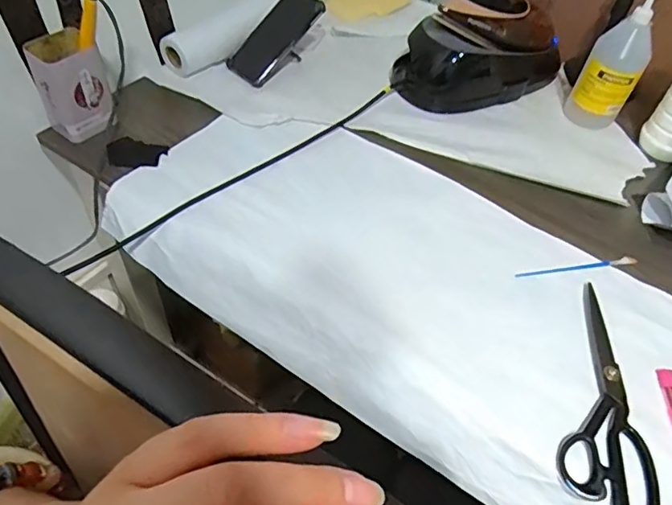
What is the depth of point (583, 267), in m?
0.61
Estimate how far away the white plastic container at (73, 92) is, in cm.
67.9
